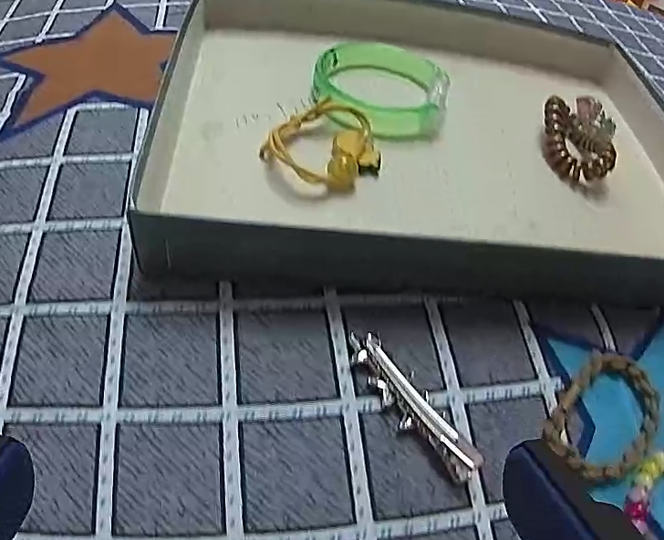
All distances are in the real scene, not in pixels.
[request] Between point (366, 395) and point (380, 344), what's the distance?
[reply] 1.9cm
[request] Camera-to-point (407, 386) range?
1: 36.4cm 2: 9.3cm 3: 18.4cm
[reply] 3
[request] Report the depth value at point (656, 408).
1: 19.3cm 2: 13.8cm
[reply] 1
